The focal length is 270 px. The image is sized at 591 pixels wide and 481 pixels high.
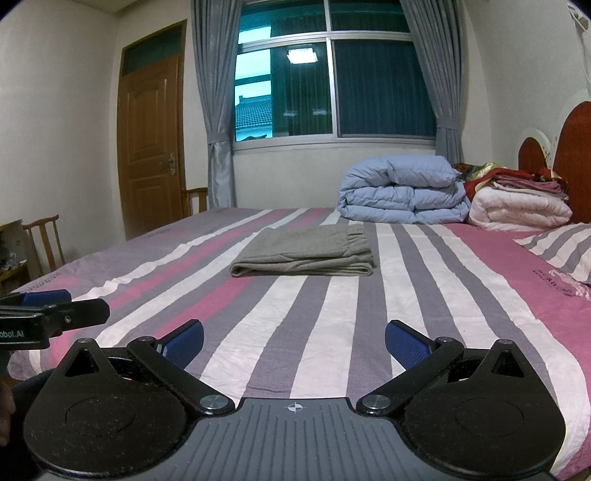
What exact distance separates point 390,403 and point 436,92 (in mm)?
2067

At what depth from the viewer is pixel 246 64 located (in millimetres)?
1816

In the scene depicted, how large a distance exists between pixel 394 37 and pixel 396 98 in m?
0.540

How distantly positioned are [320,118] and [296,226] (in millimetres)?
1244

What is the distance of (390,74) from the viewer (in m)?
1.646

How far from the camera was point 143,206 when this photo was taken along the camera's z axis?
222.4 centimetres

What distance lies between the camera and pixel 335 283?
50.1 centimetres

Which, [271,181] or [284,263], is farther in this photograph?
[271,181]

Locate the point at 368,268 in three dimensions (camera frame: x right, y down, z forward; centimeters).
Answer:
(14.9, 2.5, 54.9)

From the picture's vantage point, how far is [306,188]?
196.8cm

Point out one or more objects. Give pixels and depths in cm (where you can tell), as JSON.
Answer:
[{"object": "folded blue duvet", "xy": [403, 189], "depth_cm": 99.9}, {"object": "striped pillow", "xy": [562, 252]}, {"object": "wooden chair", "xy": [44, 241]}, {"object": "door", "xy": [151, 141], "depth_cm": 203.4}]

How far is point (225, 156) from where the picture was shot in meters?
1.922

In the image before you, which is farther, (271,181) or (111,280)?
(271,181)

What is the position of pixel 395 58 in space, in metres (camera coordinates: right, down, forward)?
(0.761, -1.488, 1.593)

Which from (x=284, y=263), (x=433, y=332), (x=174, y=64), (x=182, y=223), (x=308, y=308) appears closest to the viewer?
(x=433, y=332)

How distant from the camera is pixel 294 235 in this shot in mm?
687

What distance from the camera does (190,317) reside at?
1.268ft

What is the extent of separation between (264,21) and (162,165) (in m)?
1.515
